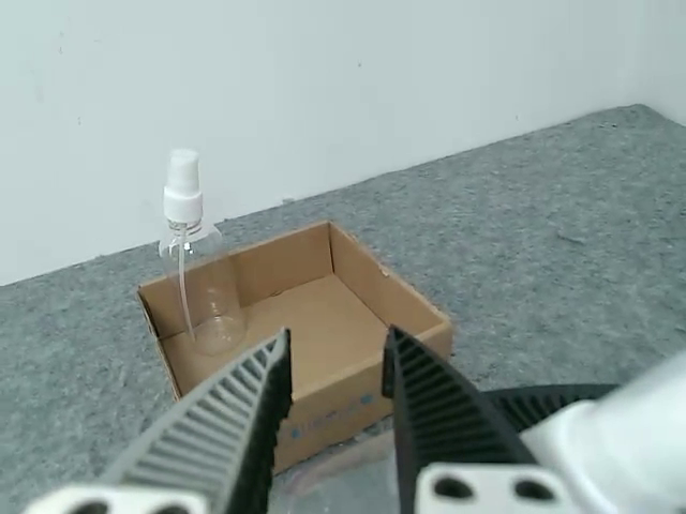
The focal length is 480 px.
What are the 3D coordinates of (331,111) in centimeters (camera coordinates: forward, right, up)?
(58.9, -1.2, 18.2)

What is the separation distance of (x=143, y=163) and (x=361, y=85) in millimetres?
271

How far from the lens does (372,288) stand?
0.462 meters

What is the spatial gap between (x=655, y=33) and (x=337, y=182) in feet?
1.759

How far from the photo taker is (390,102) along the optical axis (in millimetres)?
617

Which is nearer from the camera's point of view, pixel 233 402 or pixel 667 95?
pixel 233 402

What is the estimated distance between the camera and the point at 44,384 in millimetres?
419

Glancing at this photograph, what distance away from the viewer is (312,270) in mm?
509

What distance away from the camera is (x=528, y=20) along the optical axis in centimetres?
63.5

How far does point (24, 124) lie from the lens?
1.529 ft

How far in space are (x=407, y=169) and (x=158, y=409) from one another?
1.465ft

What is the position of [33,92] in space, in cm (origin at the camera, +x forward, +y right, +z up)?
(45.6, -28.9, 15.9)

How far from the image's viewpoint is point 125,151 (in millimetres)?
528

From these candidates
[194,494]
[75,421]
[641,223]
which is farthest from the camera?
[641,223]

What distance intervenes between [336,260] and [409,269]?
0.080 m

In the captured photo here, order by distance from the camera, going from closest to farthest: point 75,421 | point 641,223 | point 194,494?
1. point 194,494
2. point 75,421
3. point 641,223

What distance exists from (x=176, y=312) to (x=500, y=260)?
1.098 ft

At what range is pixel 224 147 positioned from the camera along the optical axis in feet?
1.832

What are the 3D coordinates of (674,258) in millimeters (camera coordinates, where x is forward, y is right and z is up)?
(499, 343, 2)

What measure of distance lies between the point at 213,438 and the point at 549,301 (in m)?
0.438

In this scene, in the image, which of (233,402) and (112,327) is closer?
(233,402)

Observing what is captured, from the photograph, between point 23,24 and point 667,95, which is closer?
point 23,24

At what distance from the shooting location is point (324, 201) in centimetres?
63.1
